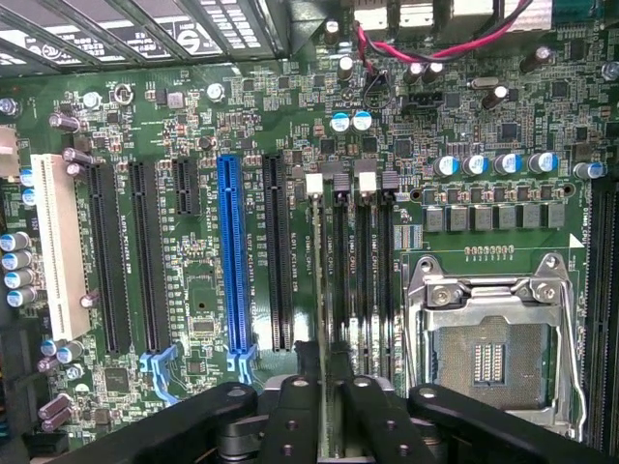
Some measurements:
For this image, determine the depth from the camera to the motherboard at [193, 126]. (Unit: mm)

Its depth is about 175 mm.

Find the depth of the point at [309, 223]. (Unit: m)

That's 0.176 m.

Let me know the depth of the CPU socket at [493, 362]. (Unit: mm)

Approximately 177 mm.

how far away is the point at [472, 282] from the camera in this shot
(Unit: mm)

That's 173 mm.

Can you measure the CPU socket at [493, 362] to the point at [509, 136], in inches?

The distance is about 4.1 in.

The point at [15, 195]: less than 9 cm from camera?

No

